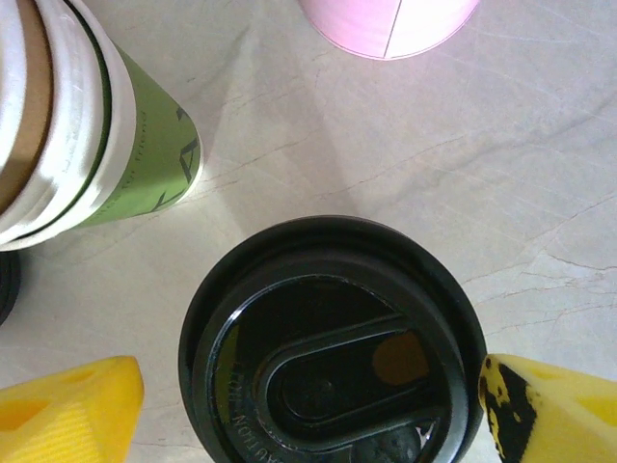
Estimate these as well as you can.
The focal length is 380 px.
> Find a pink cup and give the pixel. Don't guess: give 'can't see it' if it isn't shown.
(390, 23)
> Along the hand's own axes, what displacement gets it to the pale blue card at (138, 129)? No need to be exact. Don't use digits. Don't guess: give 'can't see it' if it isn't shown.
can't see it
